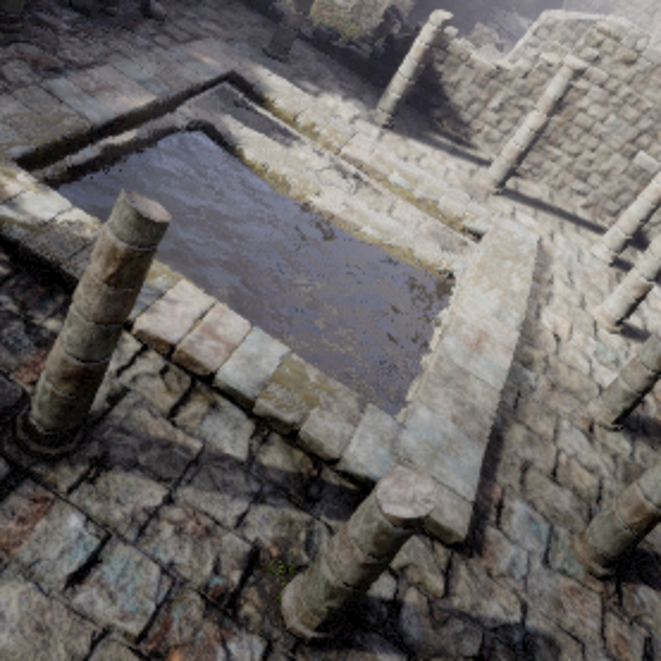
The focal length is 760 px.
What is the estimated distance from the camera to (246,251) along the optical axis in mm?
13425

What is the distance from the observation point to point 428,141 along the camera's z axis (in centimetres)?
2057

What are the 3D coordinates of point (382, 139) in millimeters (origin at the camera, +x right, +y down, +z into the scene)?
(1382, -5061, 19385)

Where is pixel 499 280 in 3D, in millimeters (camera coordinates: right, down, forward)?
(3484, -1114, 15601)

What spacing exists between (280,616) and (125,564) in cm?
173

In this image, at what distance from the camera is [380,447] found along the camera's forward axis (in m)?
10.6

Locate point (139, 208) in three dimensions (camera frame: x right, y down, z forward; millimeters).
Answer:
(-1674, -1105, 6660)

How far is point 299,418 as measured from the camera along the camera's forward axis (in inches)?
406

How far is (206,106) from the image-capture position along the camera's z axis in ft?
54.8

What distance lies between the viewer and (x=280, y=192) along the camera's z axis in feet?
50.9

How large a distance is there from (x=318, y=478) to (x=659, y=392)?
9.14 metres

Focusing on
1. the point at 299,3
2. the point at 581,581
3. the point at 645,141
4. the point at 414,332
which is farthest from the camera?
the point at 645,141

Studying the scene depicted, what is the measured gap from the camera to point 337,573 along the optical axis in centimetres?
801

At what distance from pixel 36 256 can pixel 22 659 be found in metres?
5.08

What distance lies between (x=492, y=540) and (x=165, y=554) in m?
4.62

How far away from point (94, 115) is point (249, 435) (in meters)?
6.67

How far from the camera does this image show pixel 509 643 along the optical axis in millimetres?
9803

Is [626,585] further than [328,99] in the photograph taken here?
No

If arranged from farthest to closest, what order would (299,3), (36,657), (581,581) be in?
(299,3)
(581,581)
(36,657)

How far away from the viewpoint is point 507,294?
15.3 meters

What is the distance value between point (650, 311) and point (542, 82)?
273 inches

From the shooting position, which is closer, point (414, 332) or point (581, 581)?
point (581, 581)

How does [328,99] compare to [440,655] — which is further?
[328,99]
